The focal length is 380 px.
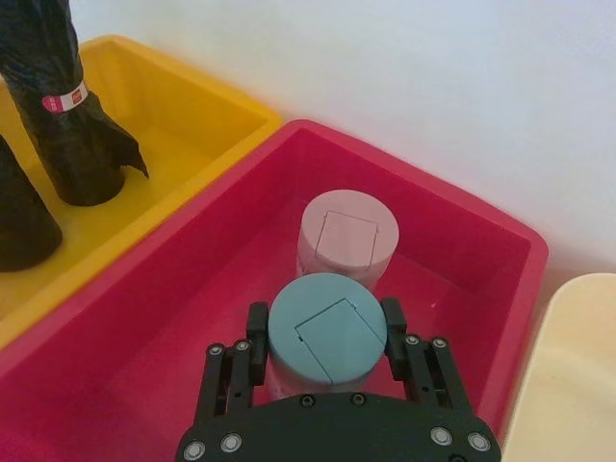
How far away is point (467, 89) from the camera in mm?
200

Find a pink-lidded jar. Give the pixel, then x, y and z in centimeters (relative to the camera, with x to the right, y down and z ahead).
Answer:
(346, 237), at (1.8, 0.3, 18.5)

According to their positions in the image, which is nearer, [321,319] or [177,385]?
[321,319]

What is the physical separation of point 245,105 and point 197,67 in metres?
0.071

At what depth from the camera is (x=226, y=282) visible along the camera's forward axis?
0.826ft

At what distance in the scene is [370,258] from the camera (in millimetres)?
179

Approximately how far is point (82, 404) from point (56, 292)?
73mm

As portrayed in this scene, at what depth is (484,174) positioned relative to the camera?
0.737 ft

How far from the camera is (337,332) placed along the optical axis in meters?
0.161

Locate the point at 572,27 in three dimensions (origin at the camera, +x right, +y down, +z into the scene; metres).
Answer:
(0.112, -0.087, 0.160)

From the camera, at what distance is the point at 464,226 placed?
23.2 centimetres

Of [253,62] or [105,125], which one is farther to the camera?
[253,62]

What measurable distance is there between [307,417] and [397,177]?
0.167 m

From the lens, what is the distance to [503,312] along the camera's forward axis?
0.192m

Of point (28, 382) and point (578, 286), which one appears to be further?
point (578, 286)

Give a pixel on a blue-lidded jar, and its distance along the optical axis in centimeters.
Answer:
[328, 322], 16.3 centimeters

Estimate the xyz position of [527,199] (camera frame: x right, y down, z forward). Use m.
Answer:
(0.127, -0.018, 0.219)

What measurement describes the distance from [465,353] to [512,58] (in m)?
0.153

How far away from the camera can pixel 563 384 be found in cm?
23.5
